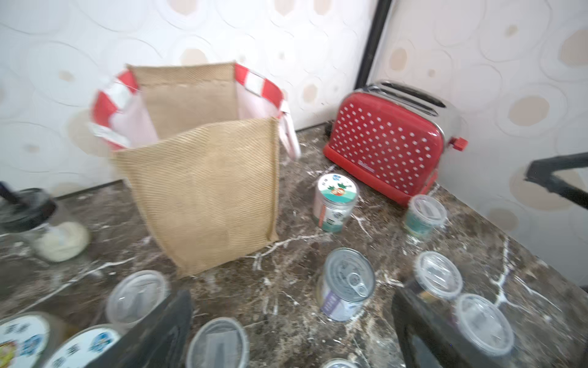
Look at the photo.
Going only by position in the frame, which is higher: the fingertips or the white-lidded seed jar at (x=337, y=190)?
the white-lidded seed jar at (x=337, y=190)
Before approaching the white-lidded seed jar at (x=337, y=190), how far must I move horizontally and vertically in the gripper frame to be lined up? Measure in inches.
right: 4 inches and down: 4 inches
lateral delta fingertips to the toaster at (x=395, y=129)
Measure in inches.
right: 8 inches
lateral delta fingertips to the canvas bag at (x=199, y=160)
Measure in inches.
left: 4 inches
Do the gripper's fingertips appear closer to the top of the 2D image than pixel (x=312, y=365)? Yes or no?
yes
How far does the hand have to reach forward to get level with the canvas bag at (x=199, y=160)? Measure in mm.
about 173 millimeters
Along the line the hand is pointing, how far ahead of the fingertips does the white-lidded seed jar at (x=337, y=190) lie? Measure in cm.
about 29 centimeters
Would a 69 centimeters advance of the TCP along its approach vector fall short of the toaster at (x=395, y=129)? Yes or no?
no
